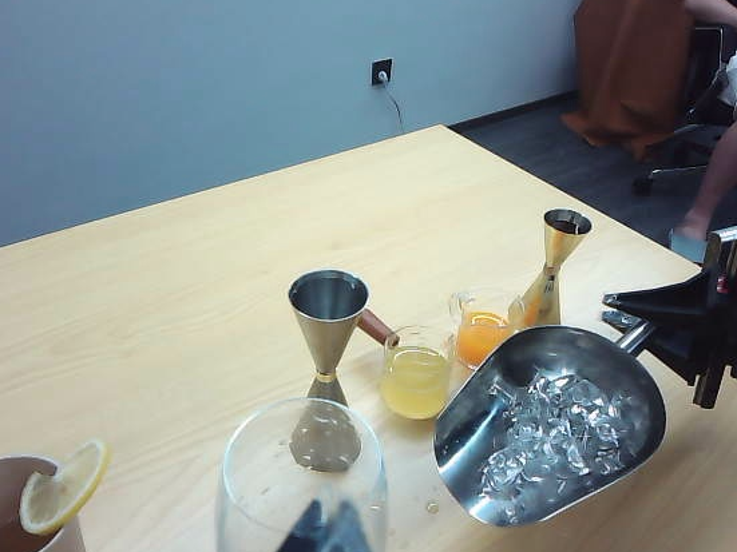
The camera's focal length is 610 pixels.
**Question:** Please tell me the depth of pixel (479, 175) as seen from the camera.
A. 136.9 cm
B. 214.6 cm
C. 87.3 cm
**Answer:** C.

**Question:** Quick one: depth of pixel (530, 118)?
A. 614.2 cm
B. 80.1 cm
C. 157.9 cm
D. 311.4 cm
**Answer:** D.

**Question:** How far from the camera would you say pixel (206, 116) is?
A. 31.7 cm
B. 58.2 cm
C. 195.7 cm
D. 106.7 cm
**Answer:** C.

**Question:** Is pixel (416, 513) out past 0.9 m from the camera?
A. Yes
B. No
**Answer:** B.

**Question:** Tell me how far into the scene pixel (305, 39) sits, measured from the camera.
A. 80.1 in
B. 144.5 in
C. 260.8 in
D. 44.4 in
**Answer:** A.

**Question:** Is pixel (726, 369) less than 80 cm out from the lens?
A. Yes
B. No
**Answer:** A.

